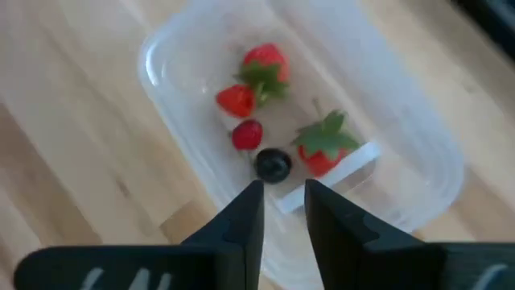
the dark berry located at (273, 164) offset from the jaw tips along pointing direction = 7.3 centimetres.
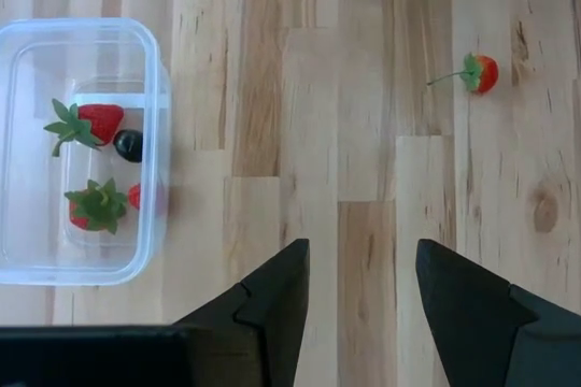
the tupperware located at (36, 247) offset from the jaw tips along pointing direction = 14.4 centimetres.
